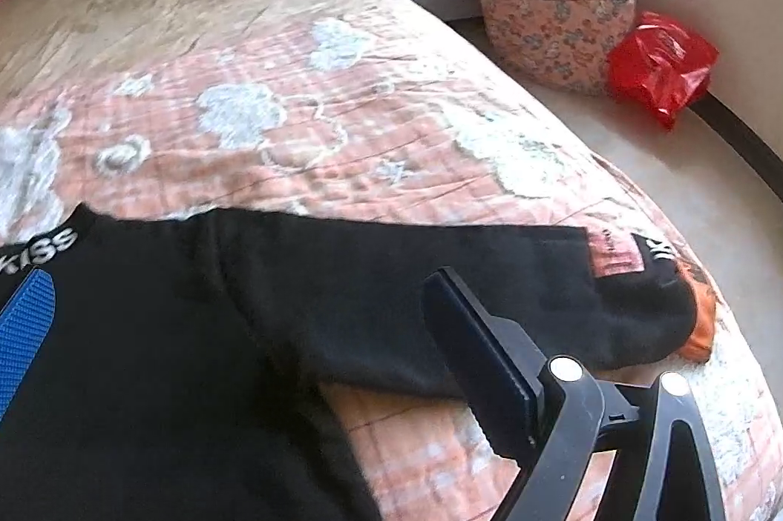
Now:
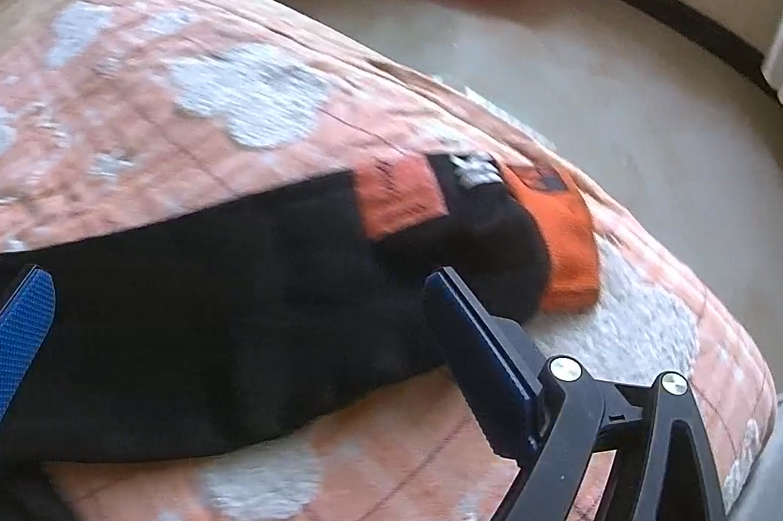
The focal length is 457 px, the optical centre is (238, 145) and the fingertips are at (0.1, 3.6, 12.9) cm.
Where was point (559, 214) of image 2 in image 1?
[702, 295]
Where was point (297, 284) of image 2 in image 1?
[545, 293]
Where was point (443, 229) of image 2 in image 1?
[641, 280]
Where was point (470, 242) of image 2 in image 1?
[657, 293]
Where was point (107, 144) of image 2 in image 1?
[388, 153]
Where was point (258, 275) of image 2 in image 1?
[522, 281]
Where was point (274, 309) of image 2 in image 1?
[528, 306]
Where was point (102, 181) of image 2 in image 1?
[386, 181]
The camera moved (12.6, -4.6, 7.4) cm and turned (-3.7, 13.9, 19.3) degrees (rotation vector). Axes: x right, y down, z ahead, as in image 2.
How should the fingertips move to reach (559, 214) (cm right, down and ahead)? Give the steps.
Same point in image 1: (702, 295)
Lens distortion: too large to triangulate
Depth ≈ 17.2 cm
Right of the camera ≈ 14.9 cm
Down from the camera ≈ 3.2 cm
Offset = (right, down, depth) - fingertips = (14.9, 3.2, 17.2) - (0.1, 3.6, 12.9) = (14.8, -0.4, 4.3) cm
Between the fingers? no
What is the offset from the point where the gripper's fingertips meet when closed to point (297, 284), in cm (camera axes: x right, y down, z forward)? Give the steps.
Same point in image 1: (545, 293)
Lens distortion: too large to triangulate
Depth ≈ 20.1 cm
Right of the camera ≈ 2.7 cm
Down from the camera ≈ 6.3 cm
Offset = (right, down, depth) - fingertips = (2.7, 6.3, 20.1) - (0.1, 3.6, 12.9) = (2.6, 2.7, 7.2) cm
Between the fingers? no
